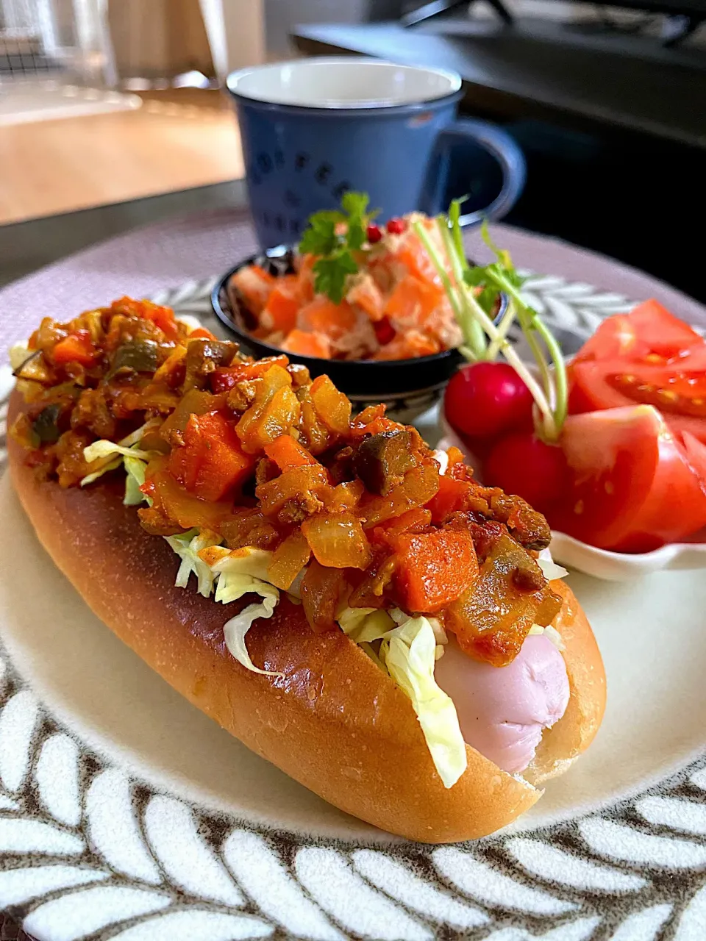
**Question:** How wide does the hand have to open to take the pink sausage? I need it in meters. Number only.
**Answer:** 0.028

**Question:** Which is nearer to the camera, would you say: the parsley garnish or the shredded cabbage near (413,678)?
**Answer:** shredded cabbage

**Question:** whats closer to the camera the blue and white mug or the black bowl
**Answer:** black bowl

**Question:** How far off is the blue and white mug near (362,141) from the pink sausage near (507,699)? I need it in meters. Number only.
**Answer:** 0.214

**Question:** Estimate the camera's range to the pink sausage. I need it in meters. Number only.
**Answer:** 0.245

